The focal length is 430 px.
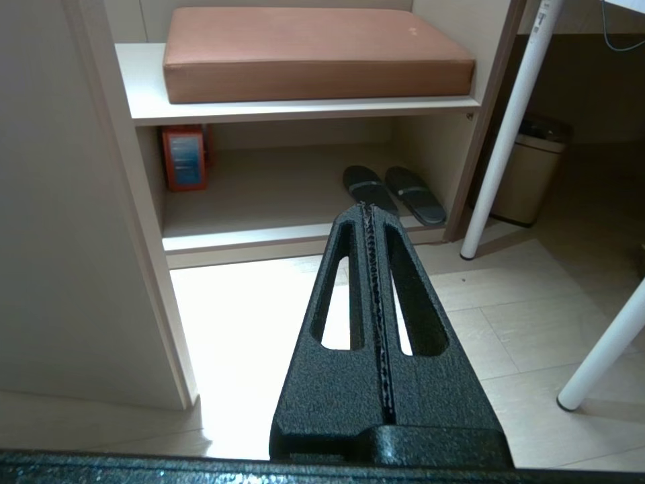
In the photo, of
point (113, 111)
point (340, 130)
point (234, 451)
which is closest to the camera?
point (113, 111)

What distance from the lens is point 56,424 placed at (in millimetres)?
804

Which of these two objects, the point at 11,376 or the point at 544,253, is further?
the point at 544,253

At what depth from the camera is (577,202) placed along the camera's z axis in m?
1.44

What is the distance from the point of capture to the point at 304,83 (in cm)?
93.5

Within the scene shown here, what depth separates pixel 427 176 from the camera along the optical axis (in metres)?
1.32

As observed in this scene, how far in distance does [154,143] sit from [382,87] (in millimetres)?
613

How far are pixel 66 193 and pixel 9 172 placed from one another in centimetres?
6.6

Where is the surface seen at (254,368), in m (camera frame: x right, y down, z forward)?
(-0.144, 0.271, 0.924)

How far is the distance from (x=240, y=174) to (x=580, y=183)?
3.875ft

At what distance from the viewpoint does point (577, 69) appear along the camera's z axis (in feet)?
5.19

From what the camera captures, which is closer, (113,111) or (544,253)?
(113,111)

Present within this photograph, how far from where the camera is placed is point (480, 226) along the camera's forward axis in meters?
1.15

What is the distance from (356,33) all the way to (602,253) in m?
0.93

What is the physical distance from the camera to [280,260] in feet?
3.81

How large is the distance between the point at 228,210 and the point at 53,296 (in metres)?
0.62

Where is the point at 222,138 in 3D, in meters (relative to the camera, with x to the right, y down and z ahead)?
(-0.330, -0.341, 1.426)

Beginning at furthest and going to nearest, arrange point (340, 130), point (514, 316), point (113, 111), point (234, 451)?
point (340, 130), point (514, 316), point (234, 451), point (113, 111)

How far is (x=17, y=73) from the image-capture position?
1.434 ft

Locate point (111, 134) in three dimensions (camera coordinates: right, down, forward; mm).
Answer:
(-235, -119, 480)

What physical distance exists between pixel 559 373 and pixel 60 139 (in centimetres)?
102.1

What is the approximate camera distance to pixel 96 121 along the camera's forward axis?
46.7 centimetres
